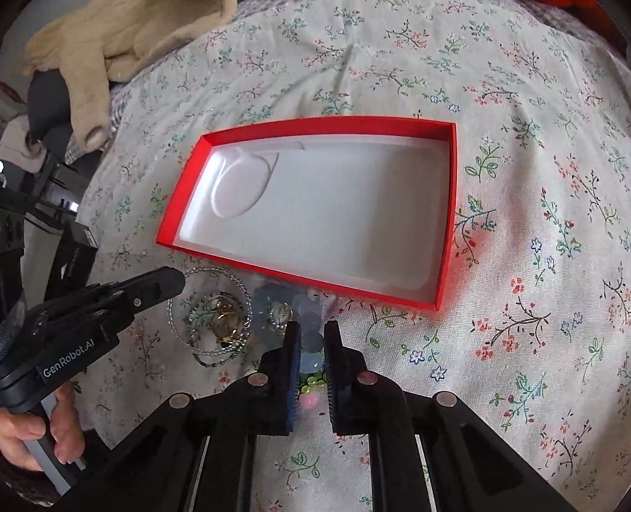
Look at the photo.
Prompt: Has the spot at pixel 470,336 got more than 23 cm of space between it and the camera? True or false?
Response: False

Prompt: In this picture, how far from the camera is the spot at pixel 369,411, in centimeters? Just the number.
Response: 6.6

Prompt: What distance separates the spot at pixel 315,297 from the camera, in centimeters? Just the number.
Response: 16.7

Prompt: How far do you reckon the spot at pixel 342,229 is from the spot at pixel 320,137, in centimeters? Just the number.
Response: 6.2

